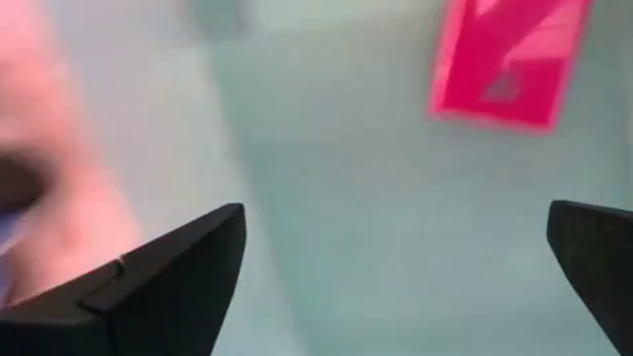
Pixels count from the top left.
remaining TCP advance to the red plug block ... 5 centimeters
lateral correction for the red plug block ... right: 4 centimeters
